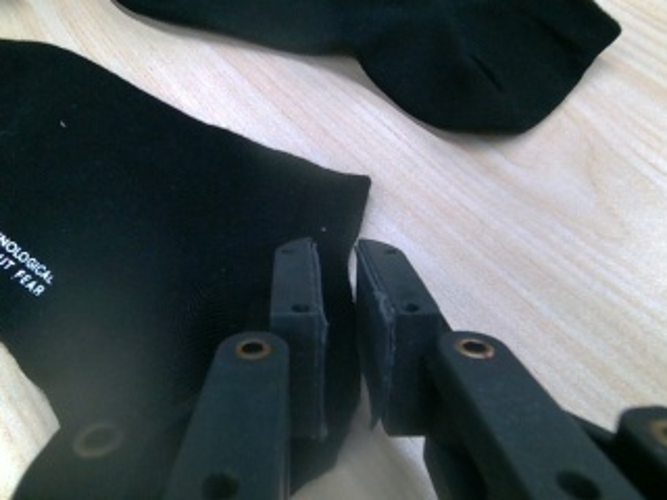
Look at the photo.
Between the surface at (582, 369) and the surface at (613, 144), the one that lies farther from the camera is the surface at (613, 144).
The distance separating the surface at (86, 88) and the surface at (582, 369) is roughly 16.0 centimetres.
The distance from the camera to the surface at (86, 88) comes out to 13.7 centimetres.
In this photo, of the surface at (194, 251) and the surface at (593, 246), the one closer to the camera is the surface at (194, 251).
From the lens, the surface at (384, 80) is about 15.0 centimetres away.
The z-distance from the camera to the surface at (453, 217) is 13.0 centimetres.
